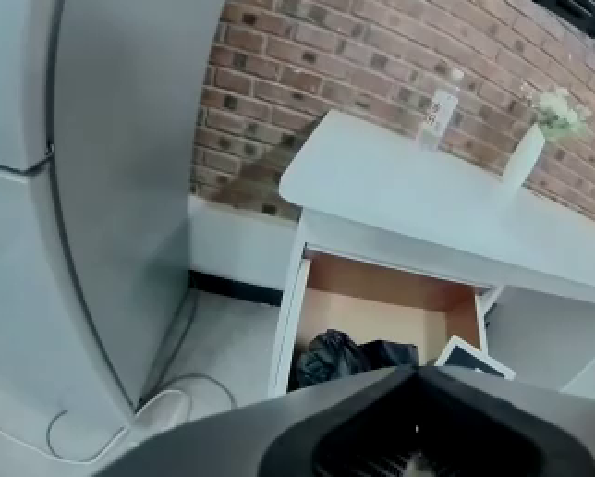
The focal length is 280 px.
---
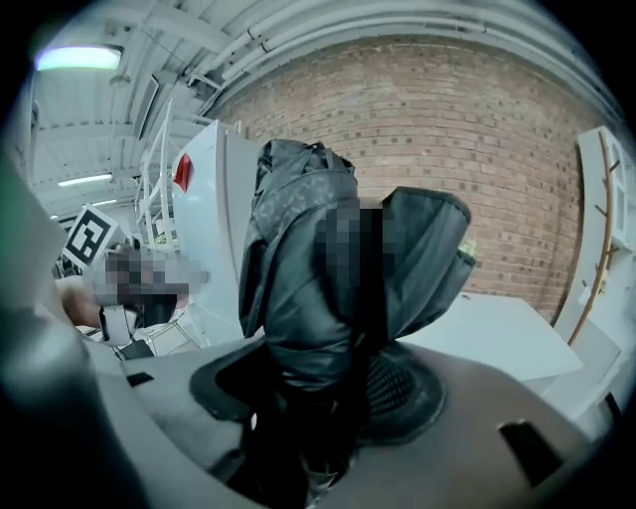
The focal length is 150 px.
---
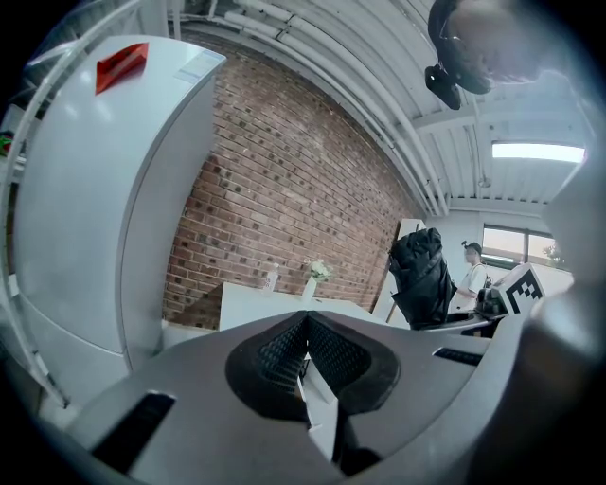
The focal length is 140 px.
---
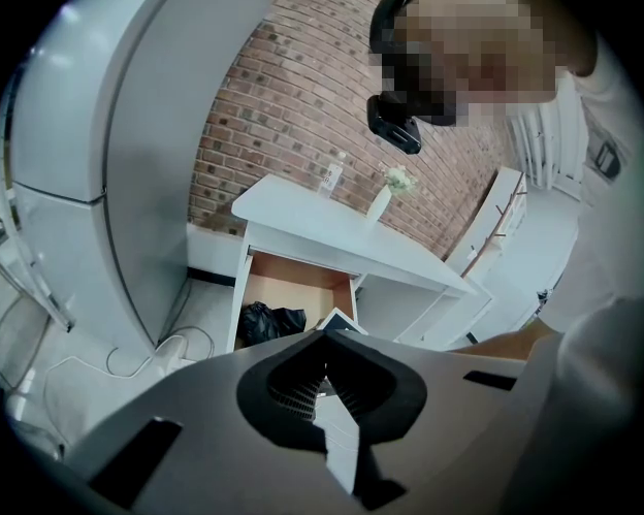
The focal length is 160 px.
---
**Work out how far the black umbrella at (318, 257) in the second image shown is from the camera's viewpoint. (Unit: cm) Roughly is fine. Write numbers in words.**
Eight centimetres

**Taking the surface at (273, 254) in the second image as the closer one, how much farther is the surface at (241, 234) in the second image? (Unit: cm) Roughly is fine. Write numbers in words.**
Fifty-one centimetres

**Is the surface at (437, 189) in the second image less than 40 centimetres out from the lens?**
No

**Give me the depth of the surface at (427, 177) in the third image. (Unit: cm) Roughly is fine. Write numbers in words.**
One hundred fifty-four centimetres

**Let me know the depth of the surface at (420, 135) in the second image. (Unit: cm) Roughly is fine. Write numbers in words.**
Fifty-seven centimetres

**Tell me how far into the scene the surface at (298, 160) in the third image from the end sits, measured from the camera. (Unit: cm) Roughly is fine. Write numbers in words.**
Nine centimetres

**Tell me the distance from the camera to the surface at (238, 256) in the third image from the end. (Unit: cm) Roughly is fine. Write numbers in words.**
Fifty-eight centimetres

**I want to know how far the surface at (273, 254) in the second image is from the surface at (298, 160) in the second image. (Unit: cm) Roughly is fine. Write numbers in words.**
Six centimetres

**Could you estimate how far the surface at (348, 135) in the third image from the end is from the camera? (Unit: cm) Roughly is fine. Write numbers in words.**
Seventy-three centimetres

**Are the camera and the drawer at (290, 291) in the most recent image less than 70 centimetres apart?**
Yes

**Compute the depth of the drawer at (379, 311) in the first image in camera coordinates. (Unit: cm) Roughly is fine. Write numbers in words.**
Forty-five centimetres

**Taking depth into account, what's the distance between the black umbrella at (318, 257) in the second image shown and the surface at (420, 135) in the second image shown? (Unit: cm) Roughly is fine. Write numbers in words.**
Ninety-eight centimetres

